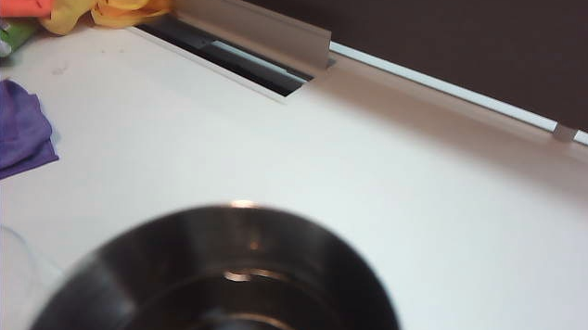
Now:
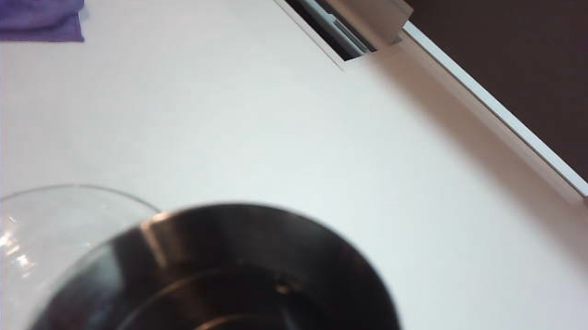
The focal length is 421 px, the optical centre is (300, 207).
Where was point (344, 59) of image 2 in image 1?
[285, 95]
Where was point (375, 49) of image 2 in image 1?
[312, 77]
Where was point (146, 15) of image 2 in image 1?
[107, 121]
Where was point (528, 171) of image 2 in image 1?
[485, 128]
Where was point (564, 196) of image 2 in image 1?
[529, 139]
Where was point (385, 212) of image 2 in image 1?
[346, 209]
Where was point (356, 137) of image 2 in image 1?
[307, 154]
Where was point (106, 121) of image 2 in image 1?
[85, 213]
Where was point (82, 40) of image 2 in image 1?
[57, 158]
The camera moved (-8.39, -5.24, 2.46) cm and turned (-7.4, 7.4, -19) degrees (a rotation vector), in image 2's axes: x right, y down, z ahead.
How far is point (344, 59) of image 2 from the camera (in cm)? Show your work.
Match in image 1: (285, 95)
Lens distortion: small
Without the rotation = (285, 95) rotated by (7.4, -7.4, 19) degrees = (278, 26)
Shift in x = 278 - 344 = -66 px
Pixels from centre = 278 - 300 = -22 px
Depth = (focal length * move right - pixels from centre * move ahead) / shift = (421 * (-8.39) - (-22) * 2.46) / (-66) = (-3532.19 - (-54.12)) / (-66) = -3478.07 / (-66) = 52.7 cm
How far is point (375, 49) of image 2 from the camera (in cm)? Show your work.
Match in image 1: (312, 77)
Lens distortion: small
Without the rotation = (312, 77) rotated by (7.4, -7.4, 19) degrees = (311, 19)
Shift in x = 311 - 375 = -64 px
Pixels from centre = 311 - 300 = 11 px
Depth = (focal length * move right - pixels from centre * move ahead) / shift = (421 * (-8.39) - 11 * 2.46) / (-64) = (-3532.19 - 27.06) / (-64) = -3559.25 / (-64) = 55.6 cm
